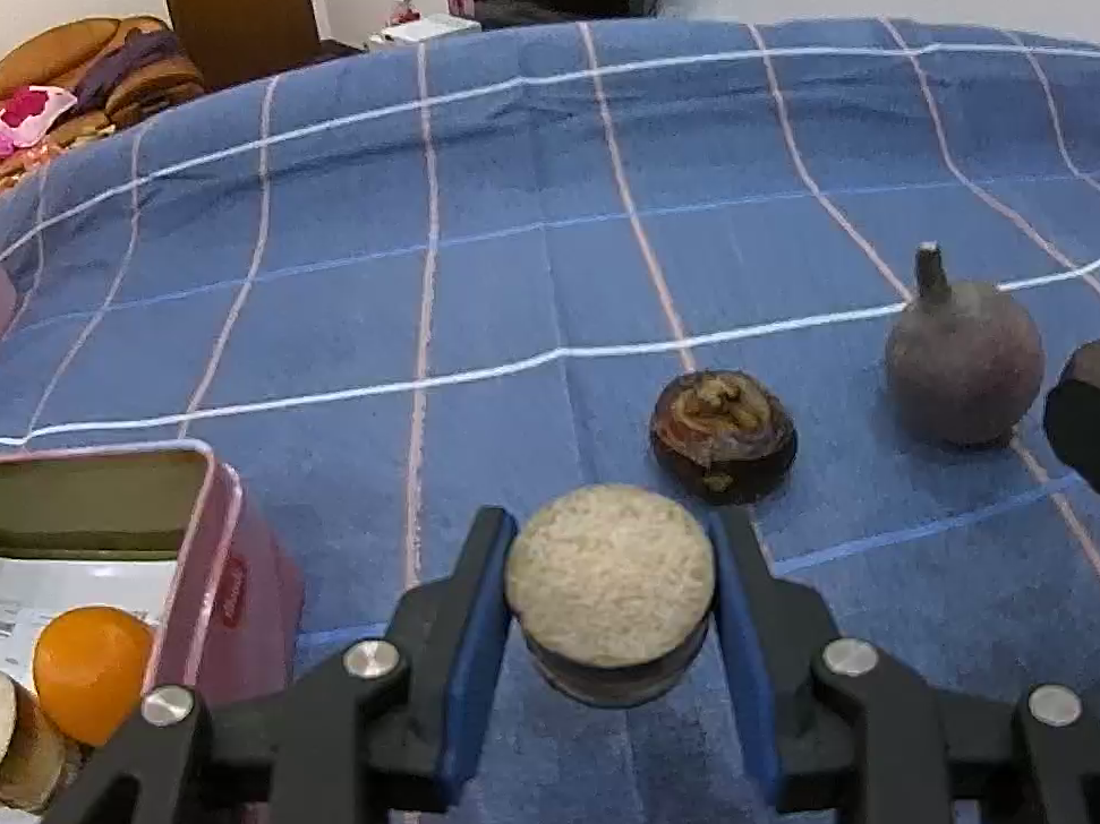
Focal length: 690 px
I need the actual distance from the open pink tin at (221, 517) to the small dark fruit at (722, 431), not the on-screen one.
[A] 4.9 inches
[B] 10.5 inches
A
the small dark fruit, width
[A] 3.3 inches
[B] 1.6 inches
B
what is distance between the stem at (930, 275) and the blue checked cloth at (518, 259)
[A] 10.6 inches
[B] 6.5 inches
B
